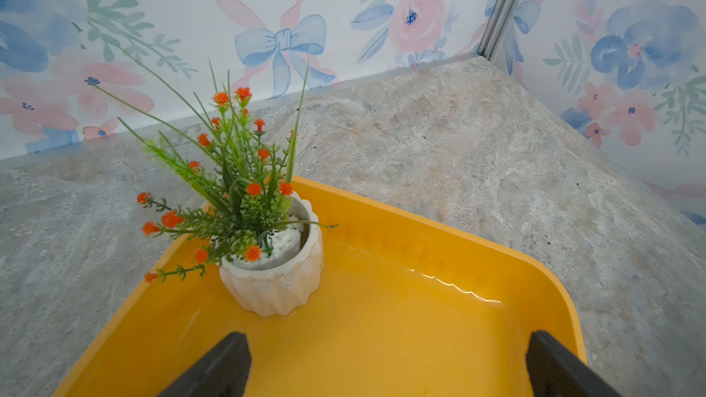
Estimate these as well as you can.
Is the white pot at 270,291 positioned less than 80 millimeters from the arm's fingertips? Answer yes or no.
No
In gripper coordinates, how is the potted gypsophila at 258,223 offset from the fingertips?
97 millimeters left, then 36 millimeters down, then 115 millimeters forward
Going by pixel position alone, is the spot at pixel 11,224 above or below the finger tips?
Above
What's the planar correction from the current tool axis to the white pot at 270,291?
97 millimeters left, then 96 millimeters down
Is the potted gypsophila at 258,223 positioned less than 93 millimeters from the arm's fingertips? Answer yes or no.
No
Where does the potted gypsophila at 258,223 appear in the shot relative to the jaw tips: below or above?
Above
